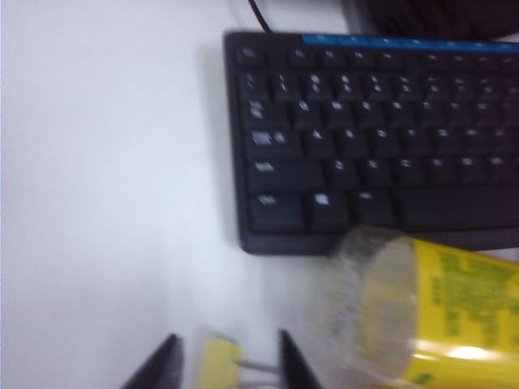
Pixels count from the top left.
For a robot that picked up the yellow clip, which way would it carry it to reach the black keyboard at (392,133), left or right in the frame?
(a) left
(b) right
b

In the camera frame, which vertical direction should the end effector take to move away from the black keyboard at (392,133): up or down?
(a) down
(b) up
a

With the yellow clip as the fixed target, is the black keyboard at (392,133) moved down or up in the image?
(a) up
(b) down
b

